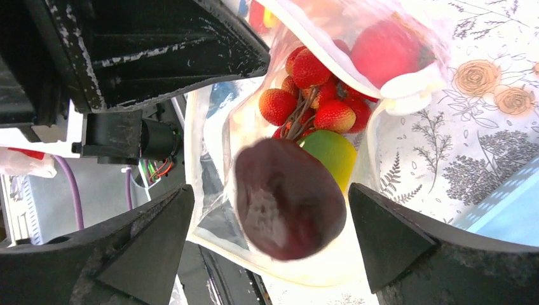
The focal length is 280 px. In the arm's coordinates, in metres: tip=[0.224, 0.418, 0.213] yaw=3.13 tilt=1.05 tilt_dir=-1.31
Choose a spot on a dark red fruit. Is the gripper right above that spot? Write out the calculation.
Dark red fruit: at (290, 203)
Going straight down, the gripper lands at: (293, 188)
Gap right in the image ≈ -0.002 m
Gap up in the image ≈ -0.010 m
Image right, in the arm's axes = (cos(yaw), sin(yaw)) = (cos(3.13), sin(3.13)) = (-1.000, 0.012)
Image up, in the arm's axes = (-sin(yaw), cos(yaw)) = (-0.012, -1.000)
Move = gap right * image right + gap up * image up = -0.002 * (-1.000, 0.012) + (-0.010) * (-0.012, -1.000) = (0.002, 0.010) m
Goal = tip + move = (0.224, 0.418) + (0.002, 0.010) = (0.226, 0.428) m
Distance to move = sqrt(0.002^2 + 0.010^2) = 0.010 m
Lined up (within 0.02 m)? 0.010 < 0.02, so yes
